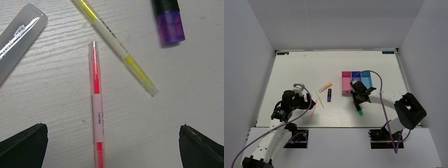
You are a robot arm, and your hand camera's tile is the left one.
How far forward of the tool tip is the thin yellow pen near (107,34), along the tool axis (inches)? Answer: 4.9in
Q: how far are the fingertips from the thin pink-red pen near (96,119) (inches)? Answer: 3.6in
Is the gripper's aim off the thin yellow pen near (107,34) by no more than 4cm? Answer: yes
